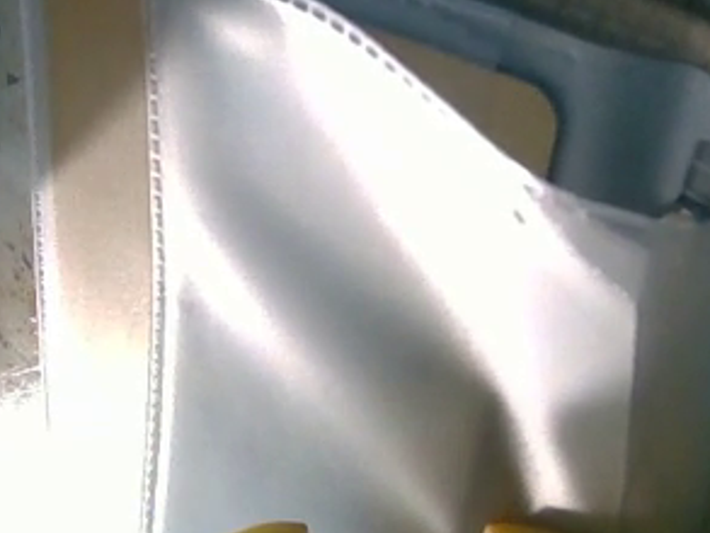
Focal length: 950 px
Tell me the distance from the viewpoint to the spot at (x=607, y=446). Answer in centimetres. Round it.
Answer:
Around 8 centimetres
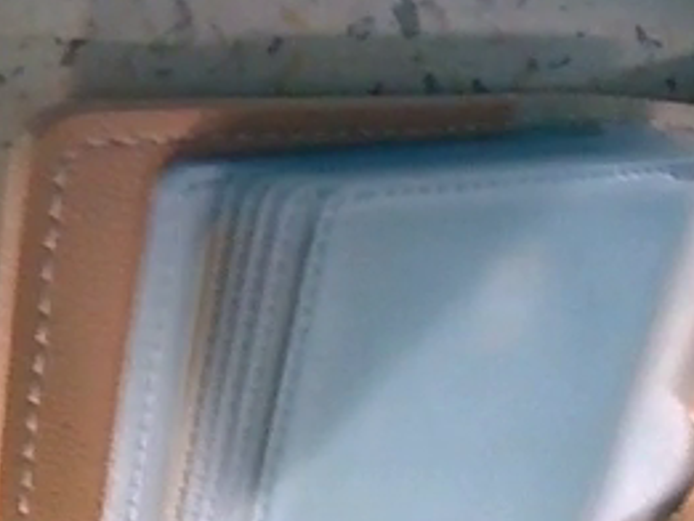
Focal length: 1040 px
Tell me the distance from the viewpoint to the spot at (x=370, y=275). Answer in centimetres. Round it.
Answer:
Around 10 centimetres
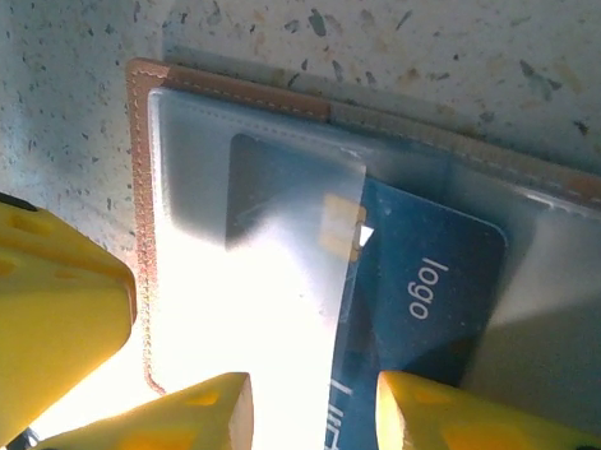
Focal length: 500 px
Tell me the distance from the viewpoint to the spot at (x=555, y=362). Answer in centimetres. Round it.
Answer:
Around 8 centimetres
